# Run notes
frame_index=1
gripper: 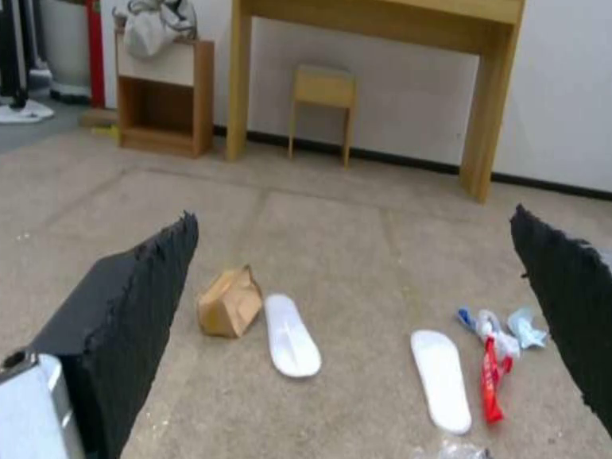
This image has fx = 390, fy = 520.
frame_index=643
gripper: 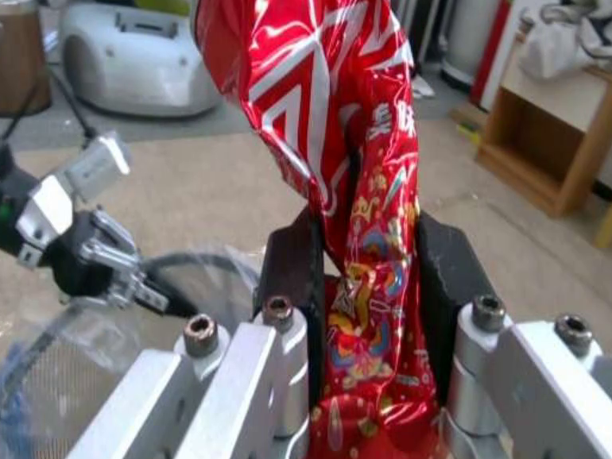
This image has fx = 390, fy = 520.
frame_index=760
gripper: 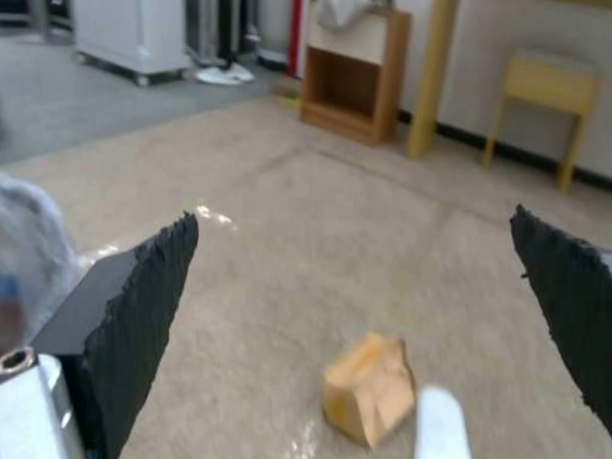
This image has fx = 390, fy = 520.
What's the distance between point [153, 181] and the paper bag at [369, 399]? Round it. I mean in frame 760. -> ~0.9 meters.
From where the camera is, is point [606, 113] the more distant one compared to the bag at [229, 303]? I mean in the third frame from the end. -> Yes.
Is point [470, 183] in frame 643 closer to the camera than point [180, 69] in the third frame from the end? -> Yes.
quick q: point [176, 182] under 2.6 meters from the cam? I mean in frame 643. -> Yes.
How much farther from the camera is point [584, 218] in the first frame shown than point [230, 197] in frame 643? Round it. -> 0.8 meters.
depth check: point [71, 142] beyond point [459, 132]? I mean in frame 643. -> No.
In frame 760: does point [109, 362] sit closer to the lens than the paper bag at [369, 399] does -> Yes.
